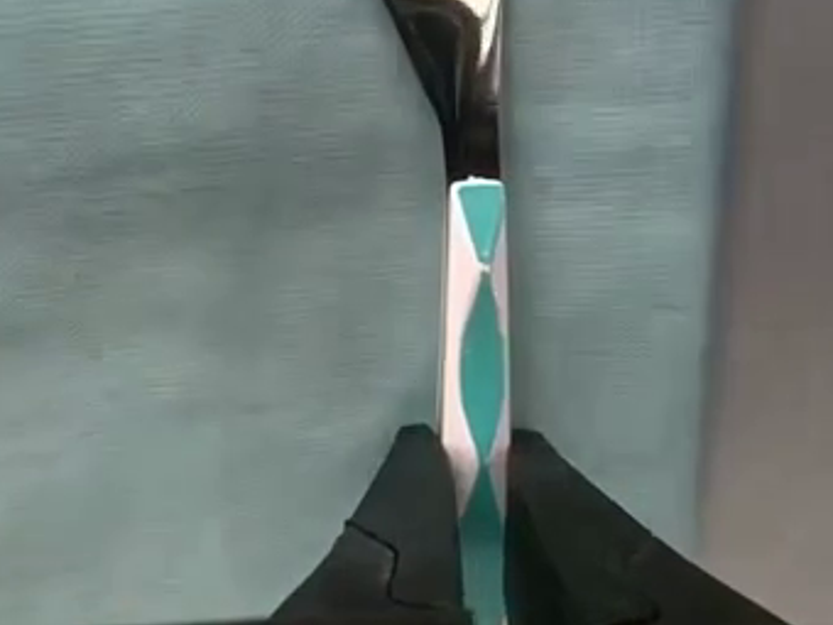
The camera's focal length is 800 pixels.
fingertips to the napkin at x=77, y=258: 2.4in
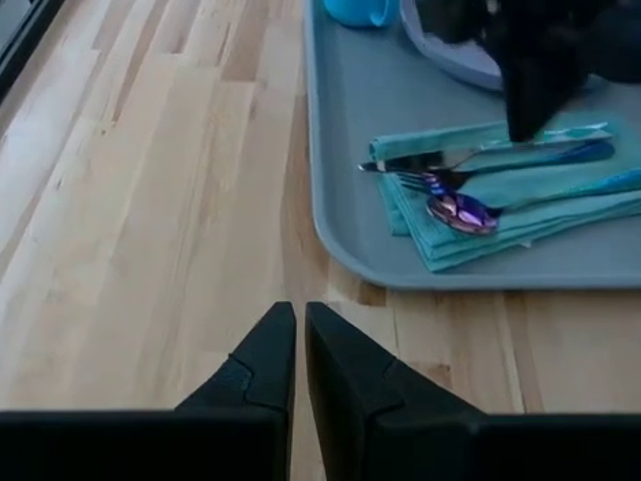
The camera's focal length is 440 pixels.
fingertips to the napkin at x=520, y=191: 13.1in
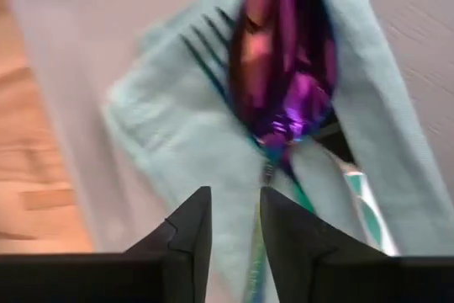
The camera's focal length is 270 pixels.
fingertips to the iridescent purple metal spoon at x=285, y=71: 2.2in
